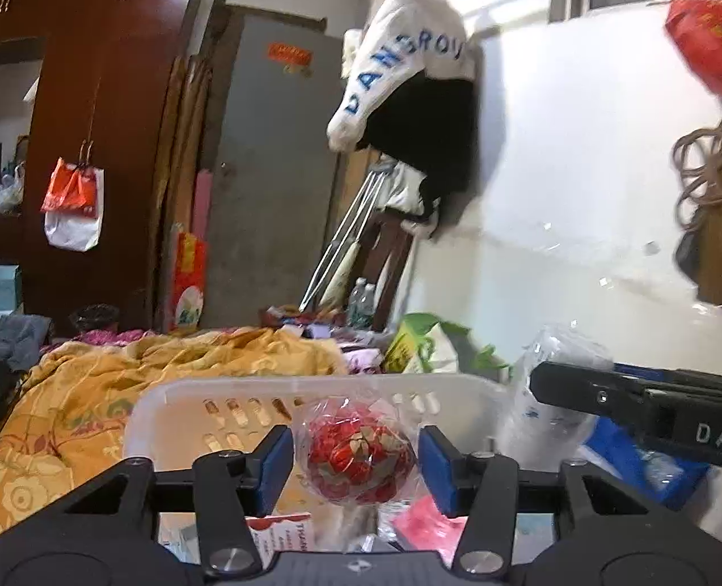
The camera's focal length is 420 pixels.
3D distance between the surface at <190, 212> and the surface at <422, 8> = 1808 mm
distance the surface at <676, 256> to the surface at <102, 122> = 2334 mm
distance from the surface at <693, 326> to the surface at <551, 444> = 657 mm
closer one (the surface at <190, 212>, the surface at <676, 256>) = the surface at <676, 256>
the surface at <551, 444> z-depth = 175 mm
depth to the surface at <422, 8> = 1091 mm
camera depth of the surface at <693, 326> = 588 mm
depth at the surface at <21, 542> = 46 mm
